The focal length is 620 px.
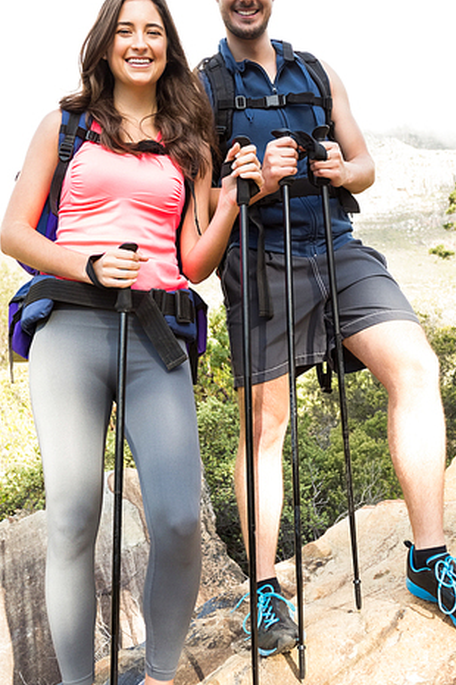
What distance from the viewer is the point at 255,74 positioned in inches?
121

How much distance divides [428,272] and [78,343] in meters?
74.0

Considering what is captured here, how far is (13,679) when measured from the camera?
14.3 feet

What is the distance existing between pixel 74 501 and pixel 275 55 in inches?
93.6

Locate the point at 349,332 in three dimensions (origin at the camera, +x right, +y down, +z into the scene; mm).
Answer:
(556, -45, 2832)

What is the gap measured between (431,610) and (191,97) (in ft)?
7.88

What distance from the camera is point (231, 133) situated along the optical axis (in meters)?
2.98

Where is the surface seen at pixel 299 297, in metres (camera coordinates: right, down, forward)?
(0.34, -0.21, 2.94)

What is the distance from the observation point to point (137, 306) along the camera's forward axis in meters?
2.33

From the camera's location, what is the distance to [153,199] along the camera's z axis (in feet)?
8.06

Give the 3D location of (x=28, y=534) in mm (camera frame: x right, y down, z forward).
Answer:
(-1564, 1508, 4919)

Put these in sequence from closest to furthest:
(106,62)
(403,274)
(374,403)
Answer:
(106,62) → (374,403) → (403,274)

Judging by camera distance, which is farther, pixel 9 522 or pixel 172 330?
pixel 9 522

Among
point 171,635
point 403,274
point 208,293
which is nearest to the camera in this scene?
point 171,635

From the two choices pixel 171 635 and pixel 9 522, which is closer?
pixel 171 635

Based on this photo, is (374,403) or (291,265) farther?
(374,403)

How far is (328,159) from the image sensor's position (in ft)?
9.11

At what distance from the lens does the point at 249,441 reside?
108 inches

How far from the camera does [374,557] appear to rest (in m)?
3.80

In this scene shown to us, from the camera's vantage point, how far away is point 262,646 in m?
2.61

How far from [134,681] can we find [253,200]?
7.94ft

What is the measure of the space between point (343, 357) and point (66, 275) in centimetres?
131

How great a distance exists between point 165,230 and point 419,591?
6.12ft
